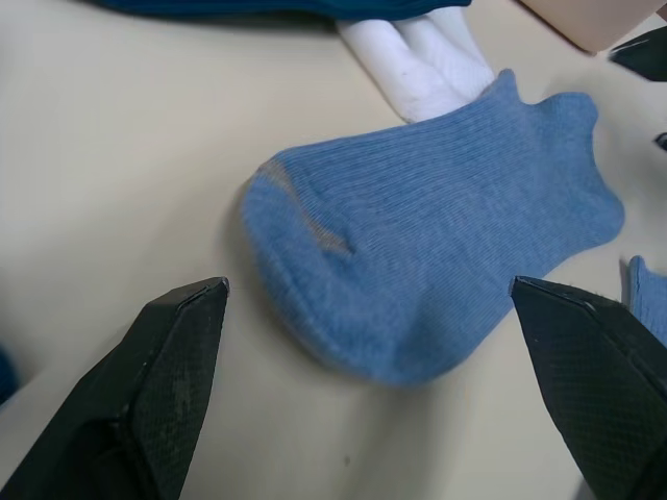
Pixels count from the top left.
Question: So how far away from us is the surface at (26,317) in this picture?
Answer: It's about 85 mm away.

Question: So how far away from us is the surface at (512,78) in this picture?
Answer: It's about 211 mm away.

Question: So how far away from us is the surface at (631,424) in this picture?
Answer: It's about 61 mm away.

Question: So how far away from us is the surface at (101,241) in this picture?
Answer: It's about 99 mm away.

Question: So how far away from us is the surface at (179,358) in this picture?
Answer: It's about 69 mm away.

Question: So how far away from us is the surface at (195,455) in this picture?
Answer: It's about 84 mm away.

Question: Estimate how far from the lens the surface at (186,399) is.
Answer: About 71 mm from the camera.

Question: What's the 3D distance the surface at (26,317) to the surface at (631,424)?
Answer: 111 mm

